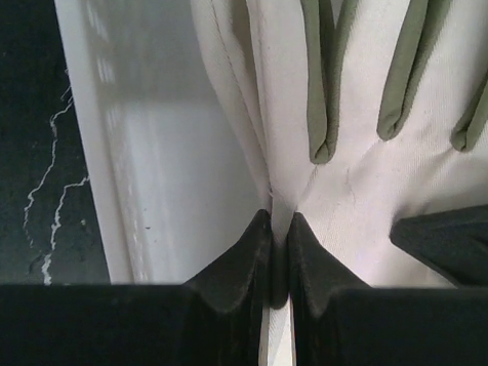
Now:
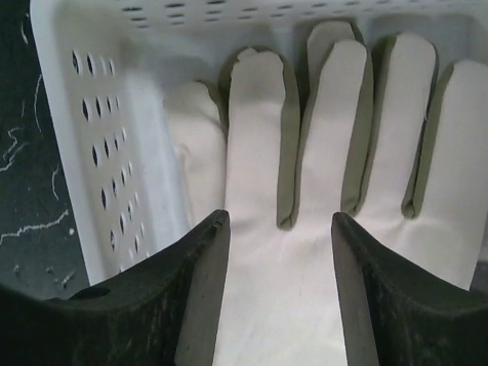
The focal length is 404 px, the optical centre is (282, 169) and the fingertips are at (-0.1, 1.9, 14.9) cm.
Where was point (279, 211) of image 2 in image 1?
[312, 137]
